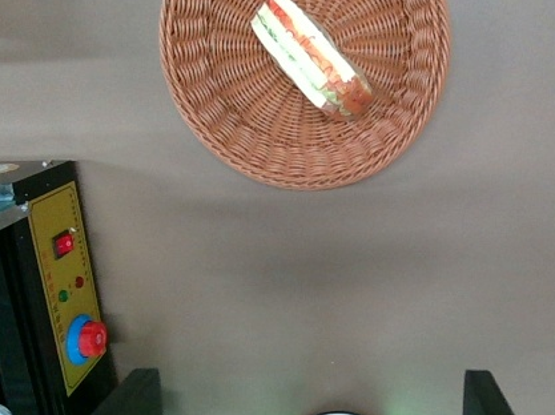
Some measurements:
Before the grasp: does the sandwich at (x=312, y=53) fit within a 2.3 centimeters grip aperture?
No
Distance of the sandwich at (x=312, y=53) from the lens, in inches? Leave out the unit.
18.8
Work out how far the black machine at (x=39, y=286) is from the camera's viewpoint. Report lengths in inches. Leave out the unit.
20.9
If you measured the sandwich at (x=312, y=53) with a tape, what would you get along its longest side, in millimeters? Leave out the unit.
147
